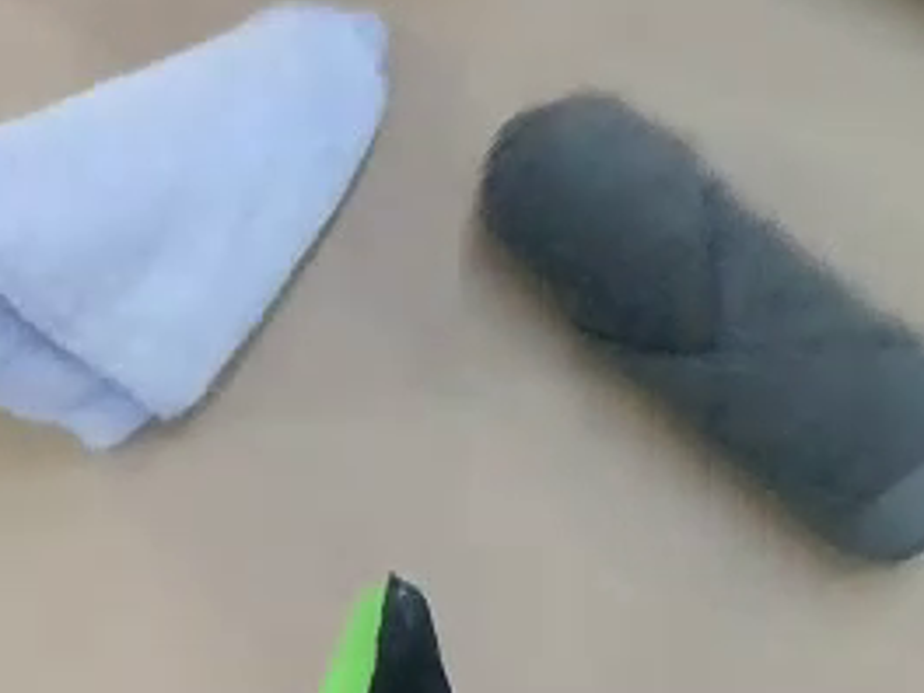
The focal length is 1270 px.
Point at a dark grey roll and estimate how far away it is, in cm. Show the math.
Position in the image: (820, 393)
Edge pixels: (670, 405), (794, 245)
Size in pixels = sqrt((794 - 670)^2 + (405 - 245)^2) = 202 px
Actual size: about 7.0 cm
Distance from the camera = focal length * actual size / size in pixels = 1270 * 7.0 / 202 = 44.0 cm
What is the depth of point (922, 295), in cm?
51.1
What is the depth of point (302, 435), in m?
0.460
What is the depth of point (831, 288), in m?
0.436
